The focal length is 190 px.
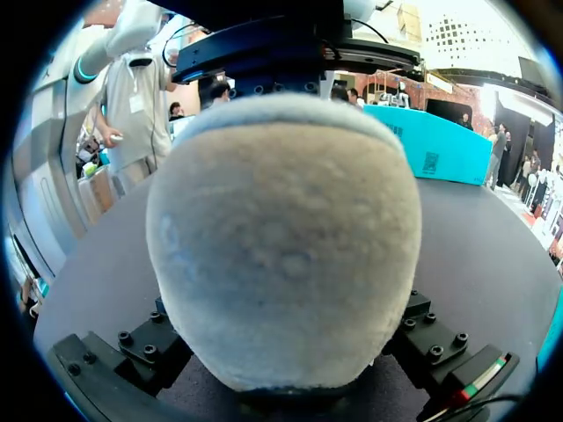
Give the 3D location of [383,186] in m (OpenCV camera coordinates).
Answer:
(0.023, -0.007, 0.042)

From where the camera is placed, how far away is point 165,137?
2.354ft

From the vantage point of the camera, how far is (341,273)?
4.0 cm

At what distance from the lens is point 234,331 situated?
0.04 meters

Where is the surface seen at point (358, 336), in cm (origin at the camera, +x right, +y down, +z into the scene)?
(1.8, 3.4, 4.2)

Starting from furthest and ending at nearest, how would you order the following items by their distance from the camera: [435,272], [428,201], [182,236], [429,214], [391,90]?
[391,90]
[428,201]
[429,214]
[435,272]
[182,236]

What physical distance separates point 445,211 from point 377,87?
619.2 centimetres

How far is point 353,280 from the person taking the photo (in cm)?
4.1

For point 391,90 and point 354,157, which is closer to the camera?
point 354,157

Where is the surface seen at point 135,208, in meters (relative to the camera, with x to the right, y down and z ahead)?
(-0.282, -0.013, 0.239)

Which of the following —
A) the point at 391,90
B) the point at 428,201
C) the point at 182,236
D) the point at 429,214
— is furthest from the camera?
the point at 391,90

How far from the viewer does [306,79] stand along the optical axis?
7.3 cm

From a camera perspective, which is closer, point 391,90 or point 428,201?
point 428,201

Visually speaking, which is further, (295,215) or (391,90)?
(391,90)

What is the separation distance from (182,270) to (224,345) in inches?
0.94

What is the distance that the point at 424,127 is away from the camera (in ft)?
0.87

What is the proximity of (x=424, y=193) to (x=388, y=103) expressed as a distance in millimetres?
4996

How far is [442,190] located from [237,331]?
0.40 m

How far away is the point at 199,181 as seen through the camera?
40mm

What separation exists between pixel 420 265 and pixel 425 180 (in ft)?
0.86

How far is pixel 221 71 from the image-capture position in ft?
0.25

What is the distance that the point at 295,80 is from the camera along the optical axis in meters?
0.07
